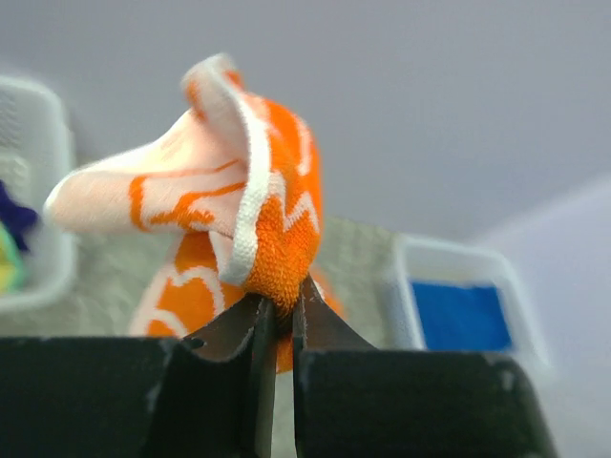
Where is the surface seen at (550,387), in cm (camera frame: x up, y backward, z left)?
(-30.1, -70.9, -47.3)

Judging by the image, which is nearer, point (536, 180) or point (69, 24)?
point (69, 24)

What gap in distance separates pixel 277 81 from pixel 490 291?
0.642 meters

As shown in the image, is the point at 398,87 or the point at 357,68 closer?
the point at 357,68

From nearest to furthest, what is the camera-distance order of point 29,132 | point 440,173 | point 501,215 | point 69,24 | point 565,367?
point 69,24 < point 29,132 < point 440,173 < point 565,367 < point 501,215

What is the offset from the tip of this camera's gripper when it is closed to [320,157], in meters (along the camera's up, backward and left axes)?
(0.132, -0.430, -0.031)

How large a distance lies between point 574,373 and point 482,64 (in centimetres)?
59.4

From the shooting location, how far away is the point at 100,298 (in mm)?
460

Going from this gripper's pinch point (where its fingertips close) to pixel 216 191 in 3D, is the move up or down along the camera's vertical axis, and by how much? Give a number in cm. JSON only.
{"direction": "up", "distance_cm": 3.2}

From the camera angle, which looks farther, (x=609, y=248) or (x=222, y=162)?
(x=609, y=248)

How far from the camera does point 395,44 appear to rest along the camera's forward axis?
0.410m

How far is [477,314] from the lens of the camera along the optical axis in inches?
30.48

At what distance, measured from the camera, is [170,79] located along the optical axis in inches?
17.04

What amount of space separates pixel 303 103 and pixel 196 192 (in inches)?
14.78

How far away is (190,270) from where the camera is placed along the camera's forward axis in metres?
0.144

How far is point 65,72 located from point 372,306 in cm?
57.5

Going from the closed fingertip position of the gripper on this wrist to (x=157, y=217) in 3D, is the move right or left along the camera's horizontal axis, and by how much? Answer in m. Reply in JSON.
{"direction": "left", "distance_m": 0.047}

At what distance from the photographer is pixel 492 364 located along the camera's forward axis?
0.109 ft

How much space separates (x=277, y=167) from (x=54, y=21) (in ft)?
1.274

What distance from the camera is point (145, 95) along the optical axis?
1.480 ft

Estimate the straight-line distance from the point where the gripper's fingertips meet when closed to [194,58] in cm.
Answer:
35.4

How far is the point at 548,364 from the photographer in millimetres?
717

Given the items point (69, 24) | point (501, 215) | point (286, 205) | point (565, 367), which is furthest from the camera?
point (501, 215)

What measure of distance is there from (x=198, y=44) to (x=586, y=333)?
79.0 centimetres

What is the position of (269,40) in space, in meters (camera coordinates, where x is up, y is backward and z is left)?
(0.204, -0.397, 0.037)

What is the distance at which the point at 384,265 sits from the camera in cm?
75.3

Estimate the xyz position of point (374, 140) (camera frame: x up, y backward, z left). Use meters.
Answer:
(0.134, -0.552, -0.104)
